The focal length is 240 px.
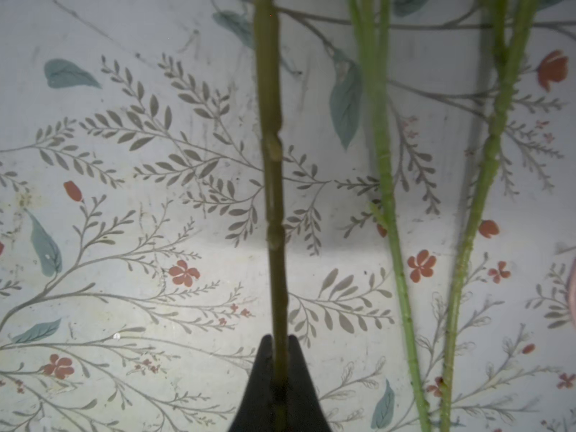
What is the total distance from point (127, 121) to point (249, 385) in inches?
4.39

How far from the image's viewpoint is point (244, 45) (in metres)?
0.103

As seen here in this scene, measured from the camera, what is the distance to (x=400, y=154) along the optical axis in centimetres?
11.8

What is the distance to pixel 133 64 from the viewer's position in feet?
0.335

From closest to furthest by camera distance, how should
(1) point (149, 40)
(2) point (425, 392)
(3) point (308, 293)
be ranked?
(1) point (149, 40) → (3) point (308, 293) → (2) point (425, 392)

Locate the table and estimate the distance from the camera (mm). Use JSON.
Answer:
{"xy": [97, 224], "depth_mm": 117}

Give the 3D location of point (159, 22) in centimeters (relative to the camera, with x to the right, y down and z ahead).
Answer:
(-5.4, -7.6, 9.9)

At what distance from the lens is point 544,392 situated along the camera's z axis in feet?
0.518

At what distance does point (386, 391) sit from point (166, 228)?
156mm

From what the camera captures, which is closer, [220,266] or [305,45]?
[305,45]

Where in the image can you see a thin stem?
(272, 187)

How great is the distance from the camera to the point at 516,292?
140 mm

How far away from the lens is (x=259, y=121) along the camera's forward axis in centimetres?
11.0

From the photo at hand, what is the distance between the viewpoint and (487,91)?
0.371 feet

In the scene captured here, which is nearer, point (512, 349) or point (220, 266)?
point (220, 266)

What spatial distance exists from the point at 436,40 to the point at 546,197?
0.095 meters

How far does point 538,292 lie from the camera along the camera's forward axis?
0.461ft

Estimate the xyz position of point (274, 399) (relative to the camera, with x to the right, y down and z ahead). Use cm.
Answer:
(-0.4, 4.7, 6.8)

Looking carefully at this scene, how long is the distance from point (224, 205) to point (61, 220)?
3.11 inches
